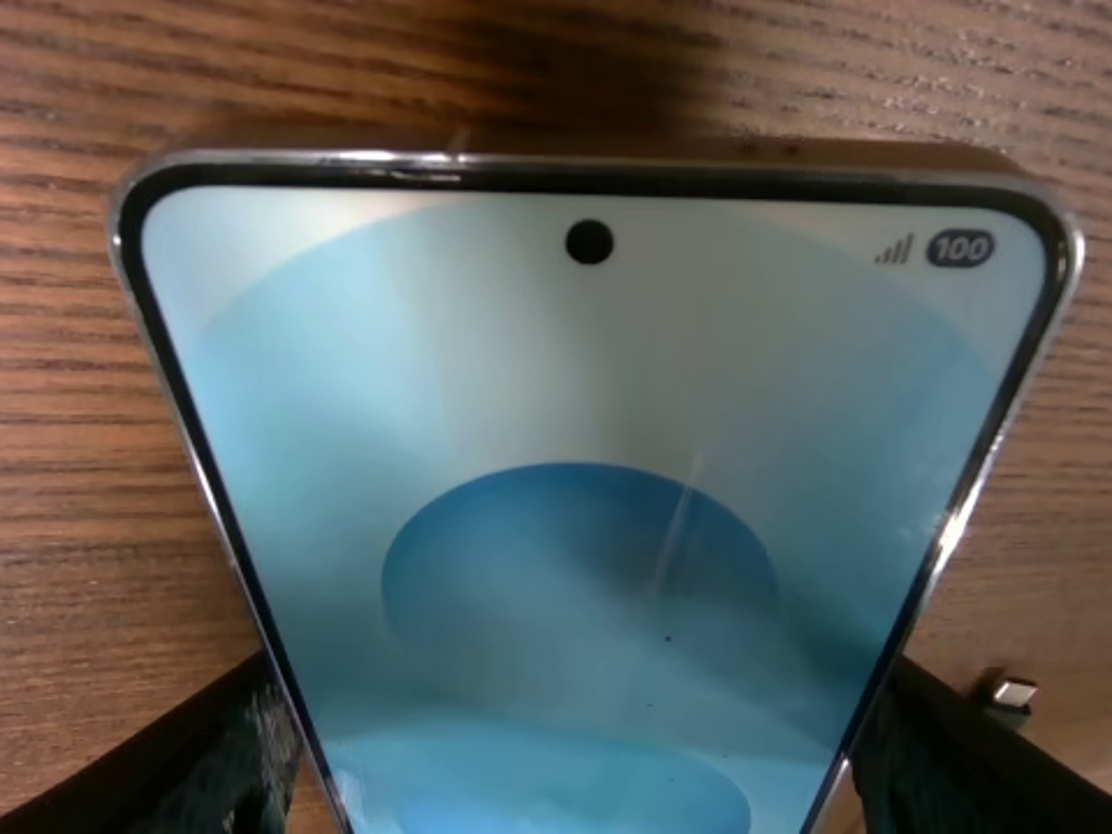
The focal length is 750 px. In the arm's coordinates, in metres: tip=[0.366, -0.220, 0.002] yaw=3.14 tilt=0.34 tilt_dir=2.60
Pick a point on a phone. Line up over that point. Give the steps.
Phone: at (594, 392)
Spot straight below the gripper: (575, 685)
Offset right in the image ~ 0.000 m
Offset up in the image ~ 0.049 m
Image right, in the arm's axes = (cos(yaw), sin(yaw)) = (cos(3.14), sin(3.14)) = (-1.000, 0.002)
Image up, in the arm's axes = (-sin(yaw), cos(yaw)) = (-0.002, -1.000)
Move = offset right * image right + offset up * image up = 0.000 * (-1.000, 0.002) + 0.049 * (-0.002, -1.000) = (0.000, -0.049) m
New position = tip + move = (0.366, -0.220) + (0.000, -0.049) = (0.366, -0.269) m
Distance to move = sqrt(0.000**2 + (-0.049)**2) = 0.049 m
Lined up to begin with (within 0.02 m)? 0.049 >= 0.02, so no
